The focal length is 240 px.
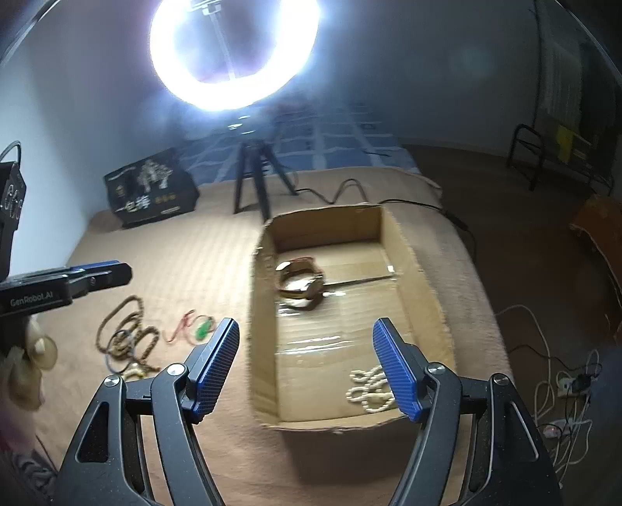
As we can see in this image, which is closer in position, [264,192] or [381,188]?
[264,192]

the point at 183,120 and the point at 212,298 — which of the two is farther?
the point at 183,120

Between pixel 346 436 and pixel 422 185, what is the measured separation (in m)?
0.49

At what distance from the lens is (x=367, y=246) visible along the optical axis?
0.34 meters

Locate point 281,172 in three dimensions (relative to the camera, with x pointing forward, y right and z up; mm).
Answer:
(431, -46, 164)

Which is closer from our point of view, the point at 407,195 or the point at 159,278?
the point at 159,278

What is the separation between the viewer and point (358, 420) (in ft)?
0.55

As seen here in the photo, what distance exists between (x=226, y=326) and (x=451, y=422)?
0.10 meters

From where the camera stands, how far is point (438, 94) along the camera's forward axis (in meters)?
1.13

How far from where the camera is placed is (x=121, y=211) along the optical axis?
0.46 meters

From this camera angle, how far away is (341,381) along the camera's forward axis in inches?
8.53

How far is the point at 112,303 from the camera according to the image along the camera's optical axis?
32.8cm

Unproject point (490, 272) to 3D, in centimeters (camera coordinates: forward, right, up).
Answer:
(66.8, 65.5, -4.8)

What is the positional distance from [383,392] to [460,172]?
1.43 m

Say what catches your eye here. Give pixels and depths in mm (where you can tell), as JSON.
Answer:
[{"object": "pale bead necklace", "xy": [369, 387]}, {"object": "brown-strapped watch", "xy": [299, 282]}, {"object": "red cord", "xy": [200, 329]}, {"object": "tripod", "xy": [260, 183], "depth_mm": 369}, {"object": "cardboard box", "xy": [424, 296], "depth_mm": 225}]

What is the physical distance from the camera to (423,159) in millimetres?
1276

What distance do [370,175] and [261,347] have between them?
1.434ft

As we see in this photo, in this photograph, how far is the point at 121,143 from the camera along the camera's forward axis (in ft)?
2.14
